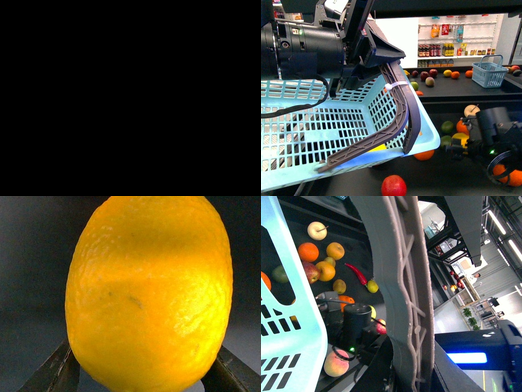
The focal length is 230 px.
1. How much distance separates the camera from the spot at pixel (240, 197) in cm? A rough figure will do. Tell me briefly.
Approximately 21 cm.
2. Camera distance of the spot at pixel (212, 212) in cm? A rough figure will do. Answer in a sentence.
It's roughly 8 cm from the lens.
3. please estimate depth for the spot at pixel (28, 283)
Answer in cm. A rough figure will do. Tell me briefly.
About 21 cm.
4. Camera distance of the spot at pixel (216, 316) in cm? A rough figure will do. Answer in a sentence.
I'd say 7 cm.
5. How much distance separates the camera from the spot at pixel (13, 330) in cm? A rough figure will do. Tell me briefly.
Maybe 20 cm.
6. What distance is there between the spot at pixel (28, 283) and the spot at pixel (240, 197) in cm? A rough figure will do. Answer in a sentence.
I'd say 22 cm.
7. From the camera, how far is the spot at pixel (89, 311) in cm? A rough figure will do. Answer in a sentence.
I'd say 7 cm.
